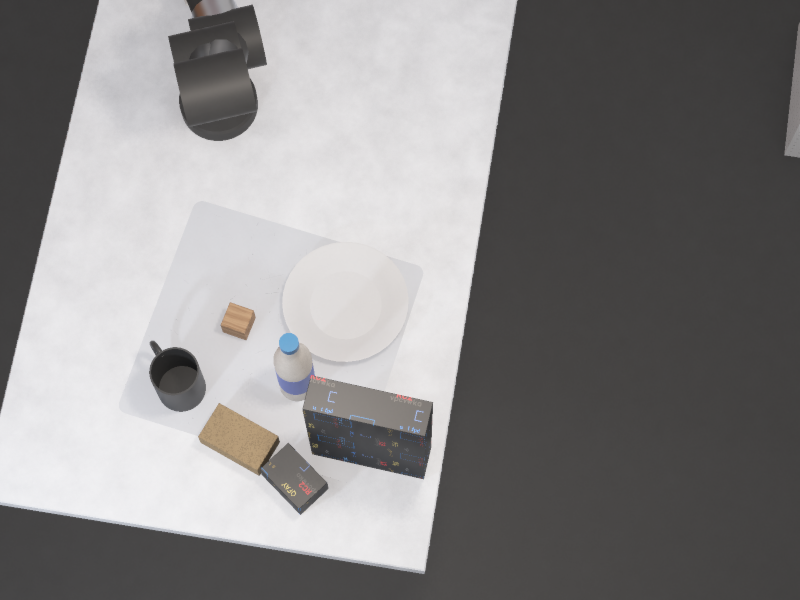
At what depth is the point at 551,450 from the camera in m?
3.623

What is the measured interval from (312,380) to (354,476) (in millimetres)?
299

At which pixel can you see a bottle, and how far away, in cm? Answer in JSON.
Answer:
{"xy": [293, 367], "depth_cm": 286.2}

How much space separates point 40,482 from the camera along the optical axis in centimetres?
297.6

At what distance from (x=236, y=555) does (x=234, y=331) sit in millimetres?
699

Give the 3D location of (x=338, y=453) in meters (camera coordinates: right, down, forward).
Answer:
(-0.097, 0.243, 2.937)

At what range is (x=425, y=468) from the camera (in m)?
2.942

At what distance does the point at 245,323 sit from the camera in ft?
9.885

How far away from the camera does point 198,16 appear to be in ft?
10.002

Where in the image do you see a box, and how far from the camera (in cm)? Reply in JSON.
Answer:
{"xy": [239, 439], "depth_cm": 295.2}

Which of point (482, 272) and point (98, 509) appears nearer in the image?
point (98, 509)

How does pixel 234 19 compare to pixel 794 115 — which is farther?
pixel 794 115

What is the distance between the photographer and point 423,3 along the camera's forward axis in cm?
323.8

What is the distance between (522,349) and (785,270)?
557 millimetres

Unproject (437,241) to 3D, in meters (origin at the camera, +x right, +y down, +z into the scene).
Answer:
(0.063, -0.098, 3.100)

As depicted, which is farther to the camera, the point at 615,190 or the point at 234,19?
the point at 615,190

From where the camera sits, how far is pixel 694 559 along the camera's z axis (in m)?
3.555

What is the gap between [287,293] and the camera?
3.049 metres

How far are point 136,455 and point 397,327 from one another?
46.9 cm
